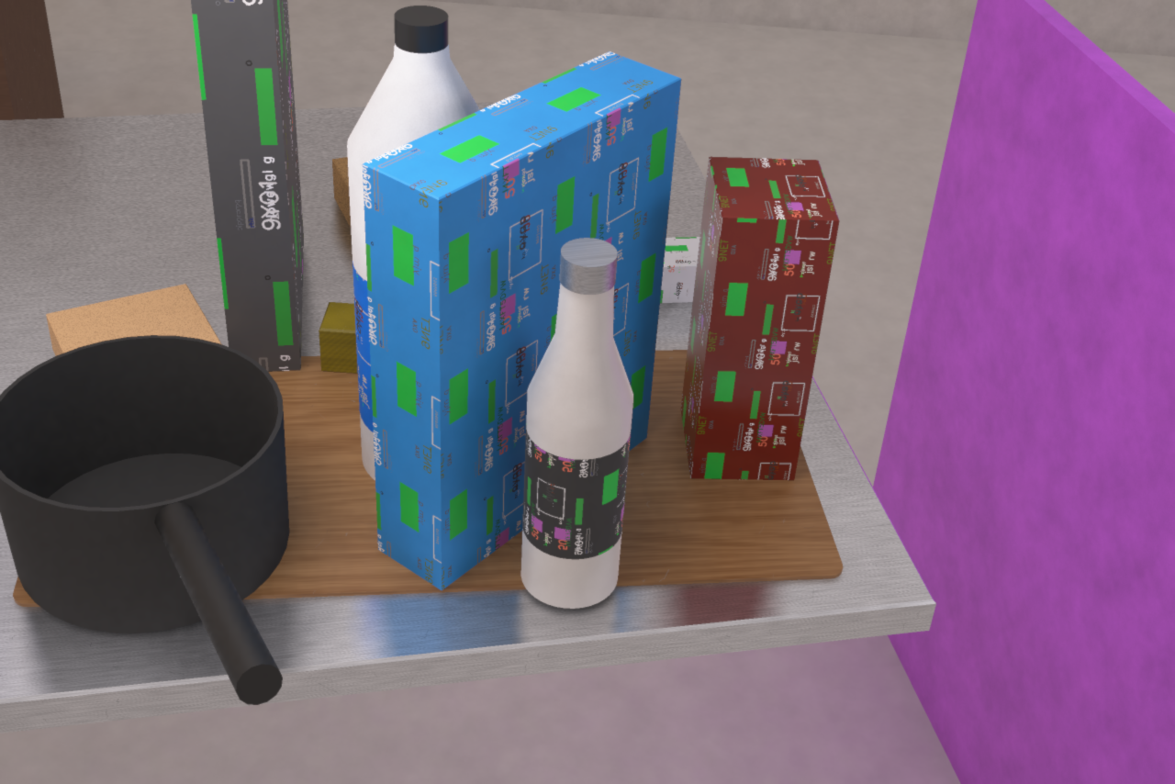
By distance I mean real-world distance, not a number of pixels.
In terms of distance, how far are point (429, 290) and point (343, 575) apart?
21.9 cm

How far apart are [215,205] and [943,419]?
3.125ft

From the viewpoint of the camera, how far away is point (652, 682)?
1.80 meters

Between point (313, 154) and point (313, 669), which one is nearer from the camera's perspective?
point (313, 669)

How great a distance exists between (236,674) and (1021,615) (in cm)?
104.0

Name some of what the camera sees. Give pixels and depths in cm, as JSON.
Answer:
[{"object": "box", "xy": [497, 288], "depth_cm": 81.4}]

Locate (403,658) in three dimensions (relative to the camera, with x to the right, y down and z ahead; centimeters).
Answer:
(-10.7, 15.4, 86.0)

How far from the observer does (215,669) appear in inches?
33.22

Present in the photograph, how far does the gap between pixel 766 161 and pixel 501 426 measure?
0.24m

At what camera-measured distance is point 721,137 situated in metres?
3.00

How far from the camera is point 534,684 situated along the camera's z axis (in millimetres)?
1784

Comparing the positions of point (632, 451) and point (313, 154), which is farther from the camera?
point (313, 154)

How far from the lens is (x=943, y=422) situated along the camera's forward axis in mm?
1670

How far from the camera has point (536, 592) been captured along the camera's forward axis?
897 millimetres

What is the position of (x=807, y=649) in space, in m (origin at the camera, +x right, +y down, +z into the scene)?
(0.275, 0.322, 1.854)

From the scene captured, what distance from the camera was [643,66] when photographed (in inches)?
34.83

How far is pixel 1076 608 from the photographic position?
140.7cm

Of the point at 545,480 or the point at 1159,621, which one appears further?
the point at 1159,621
